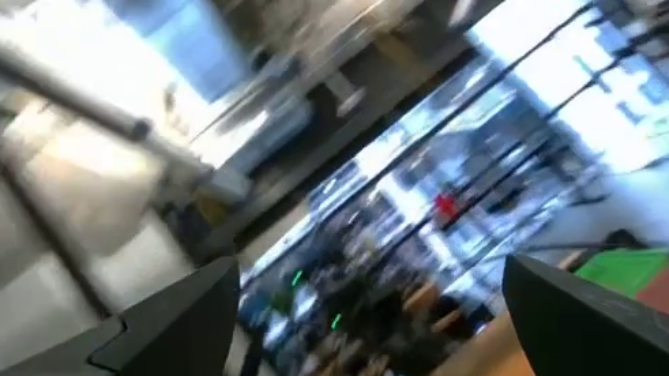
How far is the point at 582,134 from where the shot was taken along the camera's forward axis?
4140mm

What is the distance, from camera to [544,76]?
13.812ft

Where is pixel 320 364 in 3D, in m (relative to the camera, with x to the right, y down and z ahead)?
(-0.059, 0.754, 1.874)

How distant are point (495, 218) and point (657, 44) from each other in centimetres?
191.5

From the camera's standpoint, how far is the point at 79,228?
138.53 inches

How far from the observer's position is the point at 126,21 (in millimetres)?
2724

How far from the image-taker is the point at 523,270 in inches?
3.83

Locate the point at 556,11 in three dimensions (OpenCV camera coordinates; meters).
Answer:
(2.080, -1.650, 4.172)

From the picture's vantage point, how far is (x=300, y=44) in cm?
390.7

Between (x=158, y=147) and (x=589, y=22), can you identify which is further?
(x=589, y=22)

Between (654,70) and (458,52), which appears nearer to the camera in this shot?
(654,70)

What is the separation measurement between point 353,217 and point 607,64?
2721mm

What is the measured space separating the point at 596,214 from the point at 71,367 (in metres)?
4.489

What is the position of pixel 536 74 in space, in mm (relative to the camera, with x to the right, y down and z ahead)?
(1915, -1079, 4227)

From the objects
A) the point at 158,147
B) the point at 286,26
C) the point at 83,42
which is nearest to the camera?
the point at 83,42

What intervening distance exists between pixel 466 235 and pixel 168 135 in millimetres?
2810

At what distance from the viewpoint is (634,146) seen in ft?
13.126

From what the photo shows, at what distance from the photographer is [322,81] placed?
4482 mm

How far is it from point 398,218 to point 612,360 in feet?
14.261

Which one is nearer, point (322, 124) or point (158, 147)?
point (158, 147)

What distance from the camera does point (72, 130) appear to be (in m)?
3.119

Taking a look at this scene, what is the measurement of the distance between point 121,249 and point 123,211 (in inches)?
13.05

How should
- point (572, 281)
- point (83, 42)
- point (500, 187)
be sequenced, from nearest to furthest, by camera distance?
point (572, 281) < point (83, 42) < point (500, 187)
